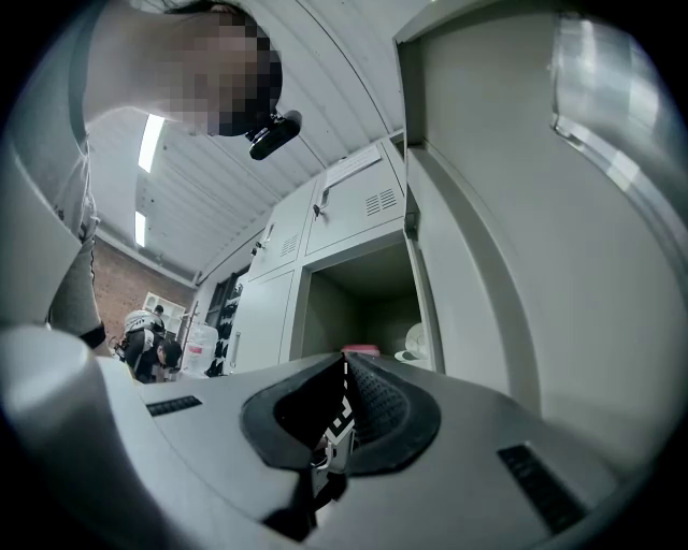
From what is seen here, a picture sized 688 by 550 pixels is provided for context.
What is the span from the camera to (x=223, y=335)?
2.224 metres

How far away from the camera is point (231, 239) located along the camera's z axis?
8.411 feet

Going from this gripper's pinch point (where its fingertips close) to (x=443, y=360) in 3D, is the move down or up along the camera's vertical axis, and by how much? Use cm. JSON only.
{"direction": "down", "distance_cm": 5.0}

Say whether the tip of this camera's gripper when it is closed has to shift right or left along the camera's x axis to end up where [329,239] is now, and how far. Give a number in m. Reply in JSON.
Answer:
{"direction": "left", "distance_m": 0.032}

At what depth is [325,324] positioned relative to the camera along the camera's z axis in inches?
16.72

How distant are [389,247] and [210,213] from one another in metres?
2.918

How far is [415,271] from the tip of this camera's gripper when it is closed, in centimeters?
17.0

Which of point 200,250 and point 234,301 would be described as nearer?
point 234,301

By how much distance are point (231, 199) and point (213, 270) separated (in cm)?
208.2

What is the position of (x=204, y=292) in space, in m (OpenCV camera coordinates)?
(-3.383, 0.472, 3.162)

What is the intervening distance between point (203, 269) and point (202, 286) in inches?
19.35

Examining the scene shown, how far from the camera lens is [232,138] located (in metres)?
1.179

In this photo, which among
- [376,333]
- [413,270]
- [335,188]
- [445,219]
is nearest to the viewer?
[445,219]

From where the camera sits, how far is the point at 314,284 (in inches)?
16.21

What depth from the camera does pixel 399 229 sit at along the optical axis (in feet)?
0.909

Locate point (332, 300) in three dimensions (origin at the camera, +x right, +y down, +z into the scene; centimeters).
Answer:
(-4.0, 8.2, 48.5)

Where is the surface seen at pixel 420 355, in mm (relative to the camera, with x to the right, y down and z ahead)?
(172, 188, 329)

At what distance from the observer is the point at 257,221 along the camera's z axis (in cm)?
221.0

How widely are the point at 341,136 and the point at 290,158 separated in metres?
0.578

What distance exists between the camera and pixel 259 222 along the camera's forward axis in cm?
215.9

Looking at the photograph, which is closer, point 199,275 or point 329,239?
point 329,239

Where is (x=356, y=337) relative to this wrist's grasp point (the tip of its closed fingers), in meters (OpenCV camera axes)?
(0.045, 0.181, 0.456)

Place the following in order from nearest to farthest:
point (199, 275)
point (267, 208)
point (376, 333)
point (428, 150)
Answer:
1. point (428, 150)
2. point (376, 333)
3. point (267, 208)
4. point (199, 275)

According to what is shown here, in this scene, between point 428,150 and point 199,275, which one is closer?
point 428,150

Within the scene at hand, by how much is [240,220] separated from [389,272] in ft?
8.580

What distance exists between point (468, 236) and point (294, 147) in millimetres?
1903

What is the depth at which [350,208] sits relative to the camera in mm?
386
